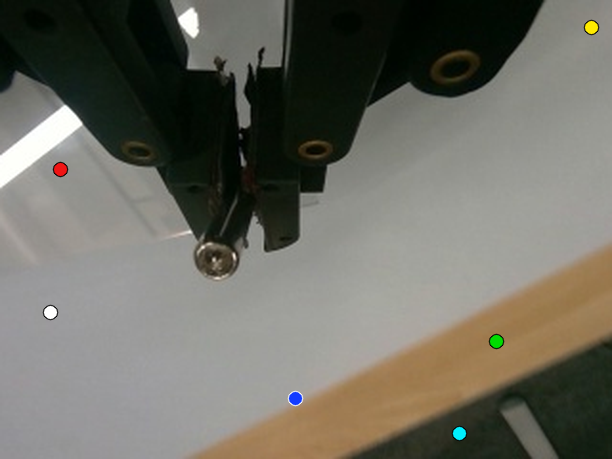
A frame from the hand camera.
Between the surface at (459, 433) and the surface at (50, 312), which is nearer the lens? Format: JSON {"result": "surface at (50, 312)"}
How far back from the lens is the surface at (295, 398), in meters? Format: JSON {"result_m": 0.268}
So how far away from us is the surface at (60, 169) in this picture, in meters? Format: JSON {"result_m": 0.192}
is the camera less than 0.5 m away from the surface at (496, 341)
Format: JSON {"result": true}
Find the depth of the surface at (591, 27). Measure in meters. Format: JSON {"result_m": 0.175}
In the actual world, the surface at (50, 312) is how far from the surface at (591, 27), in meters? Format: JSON {"result_m": 0.299}
